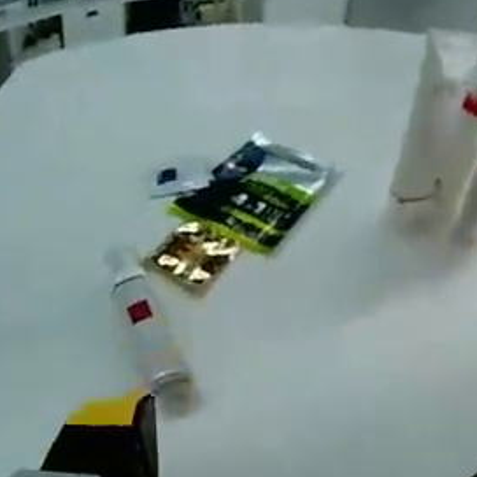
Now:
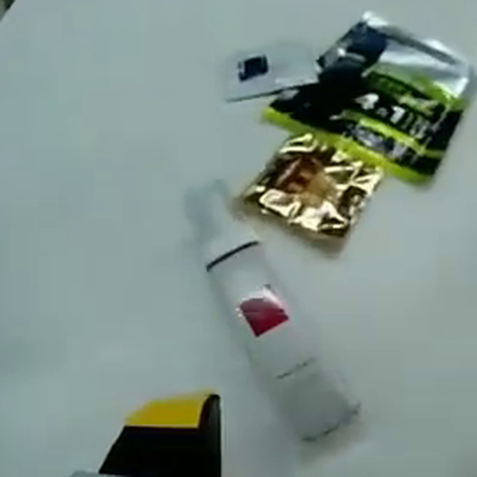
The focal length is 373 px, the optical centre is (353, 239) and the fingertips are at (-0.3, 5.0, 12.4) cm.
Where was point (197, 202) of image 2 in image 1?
[114, 255]
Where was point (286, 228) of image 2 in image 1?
[172, 279]
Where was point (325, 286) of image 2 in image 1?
[191, 314]
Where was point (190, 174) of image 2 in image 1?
[115, 242]
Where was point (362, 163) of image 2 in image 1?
[227, 240]
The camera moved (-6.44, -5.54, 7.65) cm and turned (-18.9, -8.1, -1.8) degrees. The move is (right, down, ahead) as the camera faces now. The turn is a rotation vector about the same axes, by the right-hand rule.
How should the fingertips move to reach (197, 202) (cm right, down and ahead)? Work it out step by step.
In image 1: (114, 255)
Lens distortion: noticeable, but triangulation still works here
With the camera's turn undone = (114, 255) rotated by (18.9, 8.1, 1.8) degrees = (176, 126)
Shift in y = 126 − 202 = -76 px
Pixels from centre = 126 − 239 = -113 px
Depth = (focal length × move down − pixels from centre × move ahead) ÷ shift = (373 × (-5.54) − (-113) × 7.65) ÷ (-76) = (-2066.42 − (-864.45)) ÷ (-76) = -1201.97 ÷ (-76) = 15.8 cm
Right of the camera ≈ -7.2 cm
Down from the camera ≈ -1.7 cm
Offset = (right, down, depth) − fingertips = (-7.2, -1.7, 15.8) − (-0.3, 5.0, 12.4) = (-6.9, -6.7, 3.4) cm
Between the fingers? no
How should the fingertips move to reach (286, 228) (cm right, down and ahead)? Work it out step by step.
In image 1: (172, 279)
Lens distortion: noticeable, but triangulation still works here
With the camera's turn undone = (172, 279) rotated by (18.9, 8.1, 1.8) degrees = (231, 151)
Shift in y = 151 − 228 = -77 px
Pixels from centre = 151 − 239 = -88 px
Depth = (focal length × move down − pixels from centre × move ahead) ÷ shift = (373 × (-5.54) − (-88) × 7.65) ÷ (-77) = (-2066.42 − (-673.2)) ÷ (-77) = -1393.22 ÷ (-77) = 18.1 cm
Right of the camera = (x − centre x) × depth ÷ focal length = (286 − 353) × 18.1 ÷ 373 = -3.3 cm
Down from the camera = (y − centre y) × depth ÷ focal length = (228 − 239) × 18.1 ÷ 373 = -0.5 cm
Offset = (right, down, depth) − fingertips = (-3.3, -0.5, 18.1) − (-0.3, 5.0, 12.4) = (-3.0, -5.5, 5.7) cm
Between the fingers? no
